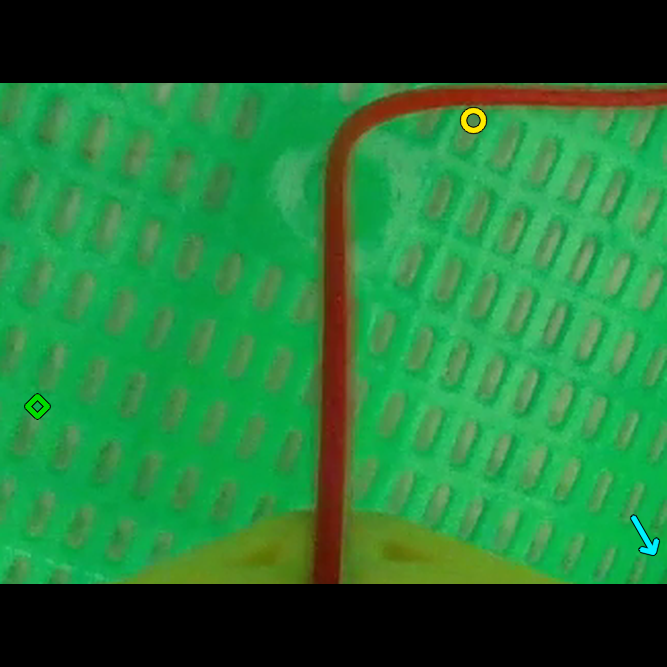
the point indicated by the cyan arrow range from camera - 146 mm
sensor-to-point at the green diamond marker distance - 126 mm
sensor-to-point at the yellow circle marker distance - 125 mm
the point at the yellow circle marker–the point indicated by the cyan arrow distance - 82 mm
